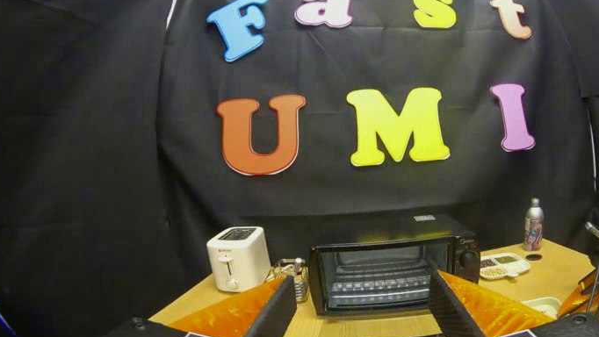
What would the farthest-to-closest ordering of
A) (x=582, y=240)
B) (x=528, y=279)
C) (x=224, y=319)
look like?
(x=582, y=240) → (x=528, y=279) → (x=224, y=319)

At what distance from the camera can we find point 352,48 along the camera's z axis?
0.931m

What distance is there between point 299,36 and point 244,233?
80.2 cm

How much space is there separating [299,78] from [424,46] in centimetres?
49.2

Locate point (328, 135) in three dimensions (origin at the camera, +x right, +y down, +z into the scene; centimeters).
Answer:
(9.5, -12.2, 91.0)

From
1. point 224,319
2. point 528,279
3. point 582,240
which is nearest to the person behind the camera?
point 224,319

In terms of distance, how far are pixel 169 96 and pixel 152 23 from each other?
354mm

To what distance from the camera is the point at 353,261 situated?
2.240ft

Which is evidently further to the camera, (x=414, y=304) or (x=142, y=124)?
(x=142, y=124)

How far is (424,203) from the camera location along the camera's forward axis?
823 millimetres

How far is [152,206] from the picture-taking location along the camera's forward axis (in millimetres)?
879

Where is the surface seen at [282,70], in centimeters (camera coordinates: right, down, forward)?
(-7.5, -39.8, 96.3)

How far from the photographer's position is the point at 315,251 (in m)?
0.491

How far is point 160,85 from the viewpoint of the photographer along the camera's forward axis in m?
0.929

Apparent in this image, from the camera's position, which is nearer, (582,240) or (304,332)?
(304,332)

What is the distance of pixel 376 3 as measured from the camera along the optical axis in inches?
36.00

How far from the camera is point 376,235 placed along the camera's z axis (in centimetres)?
52.3

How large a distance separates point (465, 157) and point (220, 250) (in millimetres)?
797

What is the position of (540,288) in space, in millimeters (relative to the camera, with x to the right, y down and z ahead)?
(495, 313, 384)

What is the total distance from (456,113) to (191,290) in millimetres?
1026

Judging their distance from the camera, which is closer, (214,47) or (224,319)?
(224,319)

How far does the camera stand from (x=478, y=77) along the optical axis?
0.805m

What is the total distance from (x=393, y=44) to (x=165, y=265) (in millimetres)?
1240
